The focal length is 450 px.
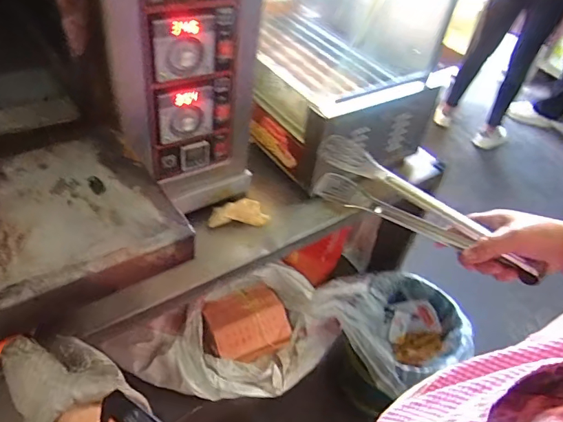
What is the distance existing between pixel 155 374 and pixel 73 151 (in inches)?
28.69

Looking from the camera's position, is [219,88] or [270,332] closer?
[219,88]

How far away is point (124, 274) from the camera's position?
520 millimetres

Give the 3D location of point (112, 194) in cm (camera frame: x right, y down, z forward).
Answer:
(-21.8, -2.1, 58.4)

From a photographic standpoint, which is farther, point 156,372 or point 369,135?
point 156,372

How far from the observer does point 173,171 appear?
0.80 metres

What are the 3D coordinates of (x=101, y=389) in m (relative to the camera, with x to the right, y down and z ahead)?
(-0.184, 0.182, 0.462)

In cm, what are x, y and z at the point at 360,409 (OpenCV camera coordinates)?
(23.8, 59.5, 135.8)

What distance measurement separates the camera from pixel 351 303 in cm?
117.8

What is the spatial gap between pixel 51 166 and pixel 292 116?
480mm

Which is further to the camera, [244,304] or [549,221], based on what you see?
[244,304]

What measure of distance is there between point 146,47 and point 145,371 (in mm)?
845

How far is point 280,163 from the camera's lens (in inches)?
40.11

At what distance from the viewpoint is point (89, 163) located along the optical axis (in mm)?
620

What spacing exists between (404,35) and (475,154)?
1819 mm

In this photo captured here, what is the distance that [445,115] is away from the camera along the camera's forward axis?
2.67 metres

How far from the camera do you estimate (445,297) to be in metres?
1.28

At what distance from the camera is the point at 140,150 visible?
0.75 metres

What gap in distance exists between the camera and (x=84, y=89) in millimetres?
683

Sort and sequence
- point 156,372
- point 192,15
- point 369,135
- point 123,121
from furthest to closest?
point 156,372, point 369,135, point 123,121, point 192,15

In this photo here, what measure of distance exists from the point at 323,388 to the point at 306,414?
0.10m

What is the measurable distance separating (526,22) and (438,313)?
197.8 cm

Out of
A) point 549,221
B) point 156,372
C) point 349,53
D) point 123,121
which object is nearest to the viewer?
point 549,221
